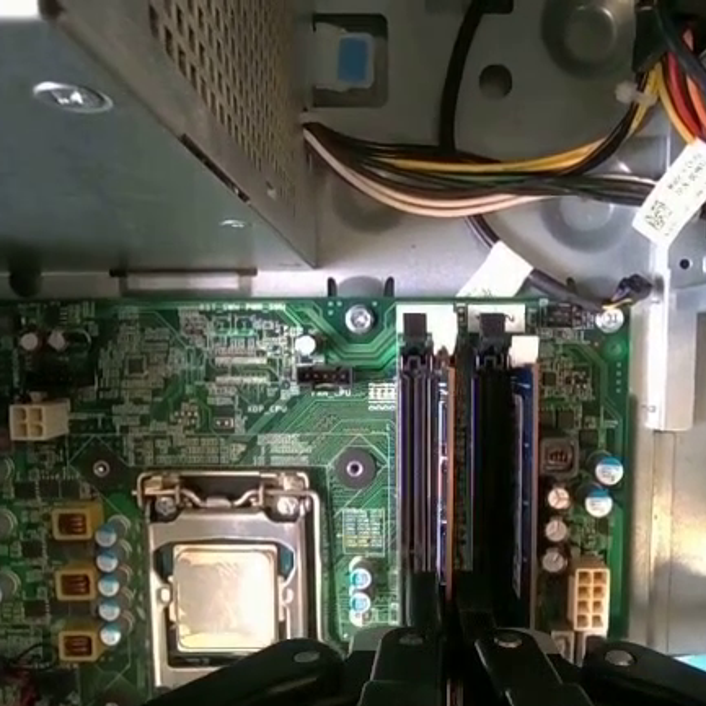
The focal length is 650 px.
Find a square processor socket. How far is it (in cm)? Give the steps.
Location: (225, 582)
Opposite edges: (225, 545), (225, 653)
Apparent span = 653 - 545 = 108 px
True span ≈ 3.3 cm
Depth = focal length * true span / apparent span = 650 * 3.3 / 108 = 19.9 cm
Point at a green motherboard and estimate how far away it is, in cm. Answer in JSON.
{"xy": [131, 493], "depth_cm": 19.0}
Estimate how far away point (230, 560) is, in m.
0.19
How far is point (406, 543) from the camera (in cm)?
16.5
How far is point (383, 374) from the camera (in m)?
0.19
